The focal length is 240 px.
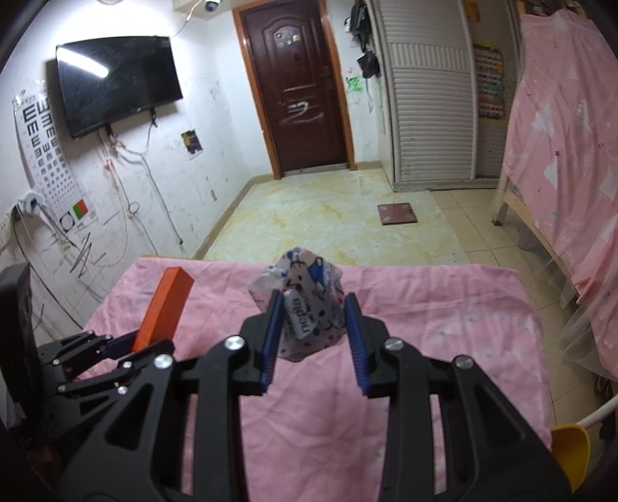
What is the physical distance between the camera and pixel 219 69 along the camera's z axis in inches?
71.68

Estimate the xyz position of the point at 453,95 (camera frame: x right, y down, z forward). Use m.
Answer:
(1.071, -1.128, 1.309)

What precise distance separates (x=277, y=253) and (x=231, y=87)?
183.0cm

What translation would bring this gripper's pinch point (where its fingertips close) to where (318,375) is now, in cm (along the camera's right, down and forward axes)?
(0.4, 6.7, 3.6)

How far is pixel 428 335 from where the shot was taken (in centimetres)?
17.0

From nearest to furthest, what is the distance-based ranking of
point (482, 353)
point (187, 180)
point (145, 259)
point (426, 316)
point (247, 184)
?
point (482, 353), point (426, 316), point (145, 259), point (187, 180), point (247, 184)

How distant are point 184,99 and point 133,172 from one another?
81.2 centimetres

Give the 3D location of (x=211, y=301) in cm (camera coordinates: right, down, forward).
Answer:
(-11.5, 6.6, 24.8)

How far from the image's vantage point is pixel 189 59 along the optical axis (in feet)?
4.386

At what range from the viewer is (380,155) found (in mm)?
2216

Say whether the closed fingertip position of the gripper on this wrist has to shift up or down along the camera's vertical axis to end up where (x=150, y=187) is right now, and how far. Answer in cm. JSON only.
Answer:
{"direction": "up", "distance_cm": 37.5}

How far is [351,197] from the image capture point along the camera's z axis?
6.431 feet

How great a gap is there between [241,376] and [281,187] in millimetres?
2436

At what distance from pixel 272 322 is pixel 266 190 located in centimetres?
244.5

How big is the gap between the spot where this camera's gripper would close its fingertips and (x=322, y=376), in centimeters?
7.6

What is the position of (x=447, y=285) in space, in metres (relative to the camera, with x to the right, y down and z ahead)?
(0.126, 0.039, 0.195)

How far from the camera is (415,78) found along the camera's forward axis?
129.5 cm

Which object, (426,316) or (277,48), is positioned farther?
(277,48)

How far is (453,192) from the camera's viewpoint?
1754 mm

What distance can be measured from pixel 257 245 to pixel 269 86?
1.666 m

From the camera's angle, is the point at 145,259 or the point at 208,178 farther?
the point at 208,178

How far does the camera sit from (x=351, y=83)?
1.873m

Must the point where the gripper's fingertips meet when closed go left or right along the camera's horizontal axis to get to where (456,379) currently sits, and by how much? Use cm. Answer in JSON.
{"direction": "right", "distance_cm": 4.5}

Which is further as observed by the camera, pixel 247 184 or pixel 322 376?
pixel 247 184

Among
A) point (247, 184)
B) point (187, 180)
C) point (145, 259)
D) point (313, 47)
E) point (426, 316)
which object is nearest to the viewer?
point (426, 316)

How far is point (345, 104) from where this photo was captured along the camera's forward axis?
2.012m

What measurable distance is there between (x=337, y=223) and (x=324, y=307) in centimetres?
160.3
